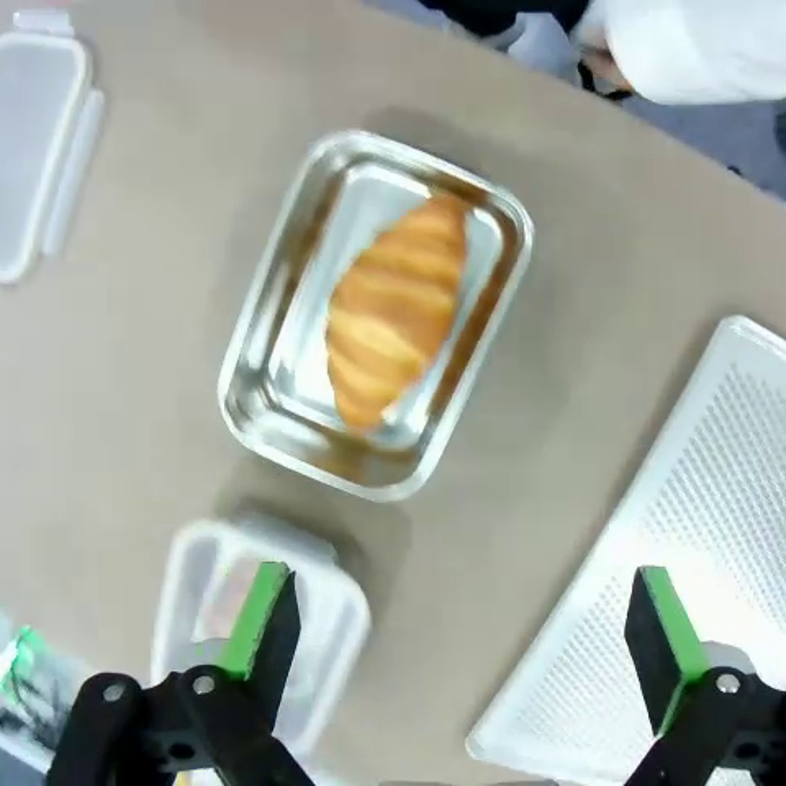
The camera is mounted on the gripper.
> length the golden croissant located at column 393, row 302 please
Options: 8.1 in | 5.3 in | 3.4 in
5.3 in
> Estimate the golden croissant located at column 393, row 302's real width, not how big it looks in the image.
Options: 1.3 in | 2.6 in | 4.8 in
2.6 in
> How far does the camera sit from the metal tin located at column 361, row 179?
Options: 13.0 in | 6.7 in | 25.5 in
13.0 in
